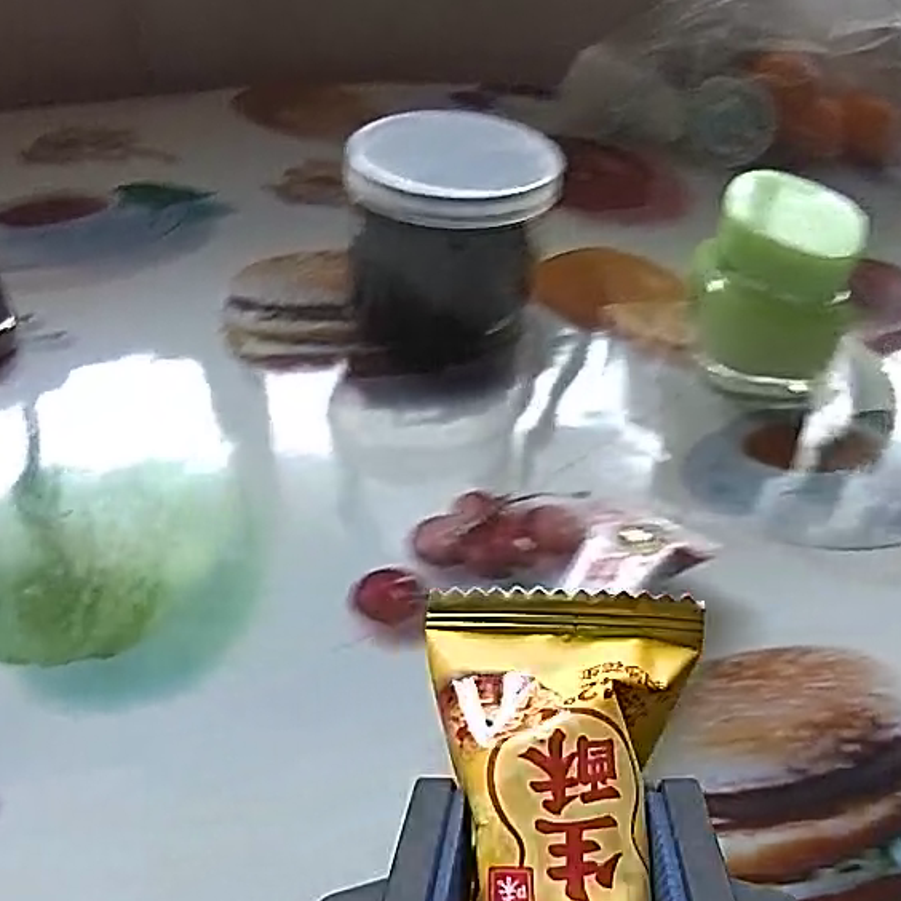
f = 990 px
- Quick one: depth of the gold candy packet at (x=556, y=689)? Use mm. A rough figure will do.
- 123 mm
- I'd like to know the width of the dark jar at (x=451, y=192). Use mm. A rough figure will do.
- 57 mm
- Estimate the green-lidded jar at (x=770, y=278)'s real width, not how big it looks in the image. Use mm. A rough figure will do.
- 53 mm
